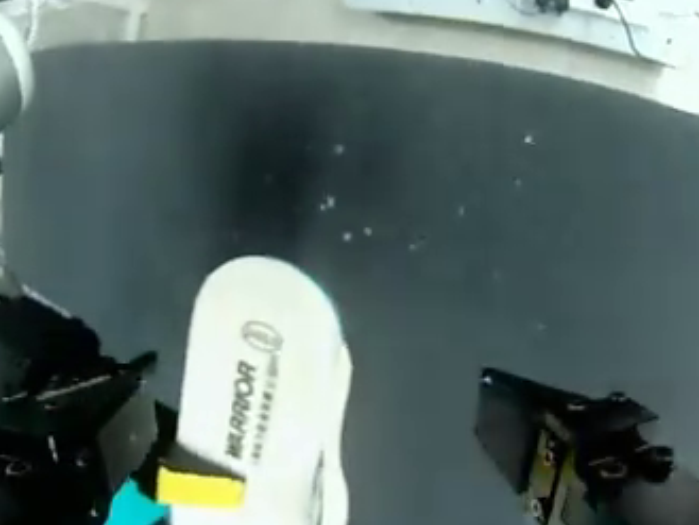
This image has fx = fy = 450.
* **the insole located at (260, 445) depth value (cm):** 18.0
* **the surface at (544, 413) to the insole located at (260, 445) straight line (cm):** 13.6
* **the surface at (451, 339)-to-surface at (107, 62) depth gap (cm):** 8.4
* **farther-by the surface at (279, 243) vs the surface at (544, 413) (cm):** 25.6
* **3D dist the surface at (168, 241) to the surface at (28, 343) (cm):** 20.8
